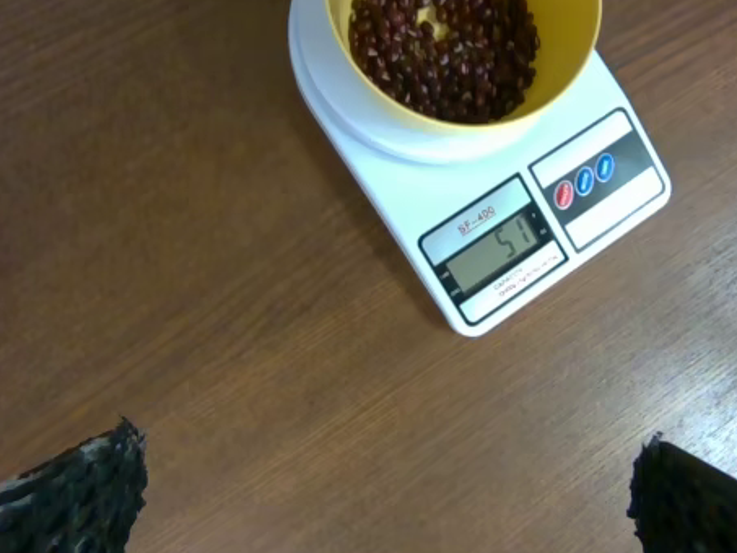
### How far apart, point to point, are the bowl at <568, 36> and the scale at <593, 106>?
around 5.6 cm

### Find out if the bowl at <568, 36> is farther than 49 cm from the camera
(yes/no)
no

### Depth comparison between pixel <117, 156> and pixel <108, 503>: which is farther?
pixel <117, 156>

### Range to the scale at <593, 106>?
around 28.5 cm

